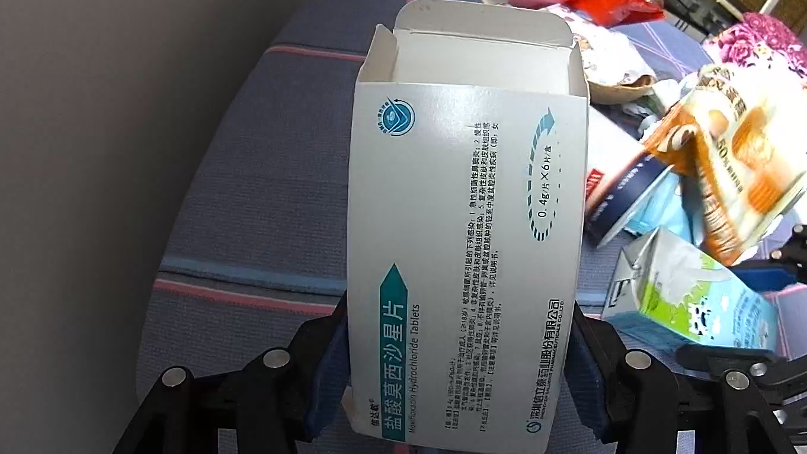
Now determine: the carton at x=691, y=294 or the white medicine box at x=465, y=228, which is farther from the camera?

I'd go with the carton.

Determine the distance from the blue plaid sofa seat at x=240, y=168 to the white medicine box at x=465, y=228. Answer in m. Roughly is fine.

Looks like 0.13 meters.

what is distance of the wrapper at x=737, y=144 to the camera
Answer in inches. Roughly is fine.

Approximately 7 inches.

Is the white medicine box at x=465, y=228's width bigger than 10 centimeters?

no

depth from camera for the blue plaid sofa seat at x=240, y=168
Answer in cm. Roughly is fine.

It's 16 centimeters away.

